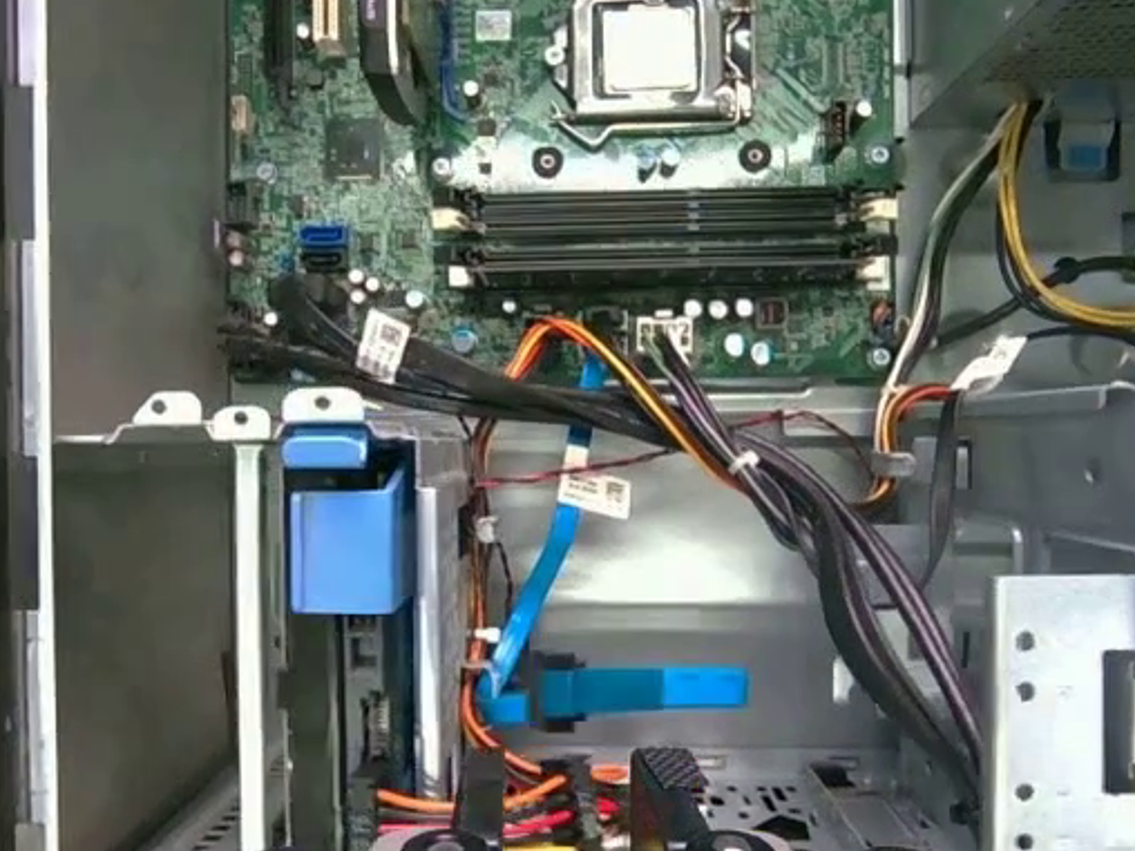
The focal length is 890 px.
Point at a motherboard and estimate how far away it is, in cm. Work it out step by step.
Pixel: (606, 112)
Edges: (230, 130), (894, 141)
Apparent size = √((894 − 230)² + (141 − 130)²) = 664 px
Actual size ≈ 24.3 cm
Distance from the camera = focal length × actual size / apparent size = 890 × 24.3 / 664 = 32.6 cm
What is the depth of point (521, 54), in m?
0.326
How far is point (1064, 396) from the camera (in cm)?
19.9
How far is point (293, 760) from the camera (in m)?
0.195
